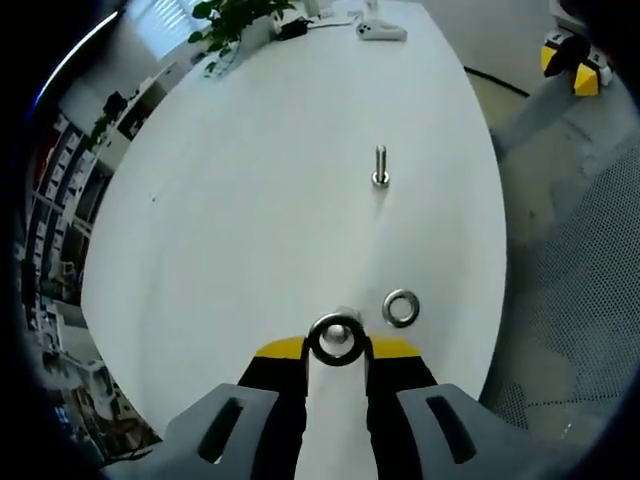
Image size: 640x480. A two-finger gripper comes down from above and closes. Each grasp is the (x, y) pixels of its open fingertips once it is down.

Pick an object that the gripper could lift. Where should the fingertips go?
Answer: [[358, 170], [402, 166]]

